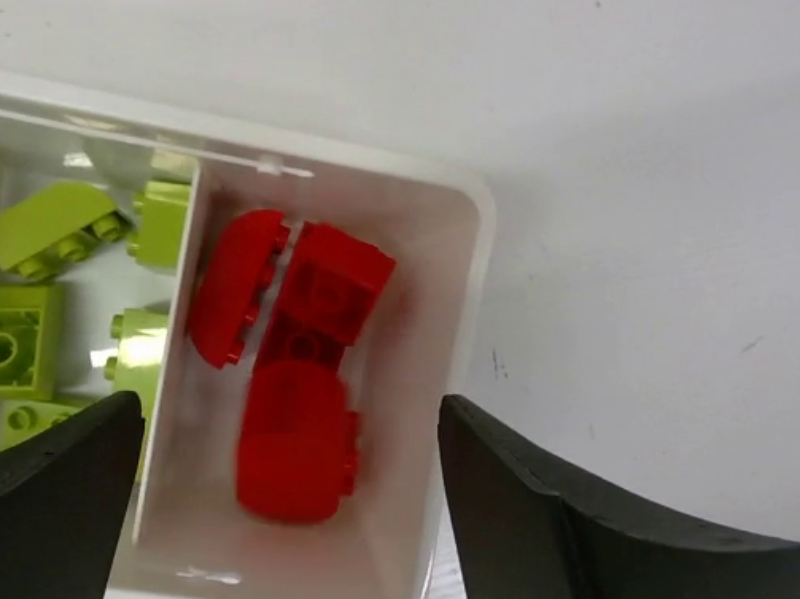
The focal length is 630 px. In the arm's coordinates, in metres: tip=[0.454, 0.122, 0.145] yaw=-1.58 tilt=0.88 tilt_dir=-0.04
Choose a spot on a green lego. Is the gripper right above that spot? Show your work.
Green lego: at (5, 340)
Going straight down, the gripper lands at: (287, 387)
Offset right in the image ≈ -0.103 m
Offset up in the image ≈ 0.015 m
Image right, in the arm's axes = (cos(yaw), sin(yaw)) = (cos(-1.58), sin(-1.58)) = (-0.009, -1.000)
Image up, in the arm's axes = (-sin(yaw), cos(yaw)) = (1.000, -0.009)
Move = offset right × image right + offset up × image up = -0.103 × (-0.009, -1.000) + 0.015 × (1.000, -0.009) = (0.016, 0.103) m
Target = tip + move = (0.454, 0.122) + (0.016, 0.103) = (0.470, 0.225) m
Distance to move = √(0.016² + 0.103²) = 0.104 m
Lined up (within 0.02 m)? 0.104 ≥ 0.02, so no
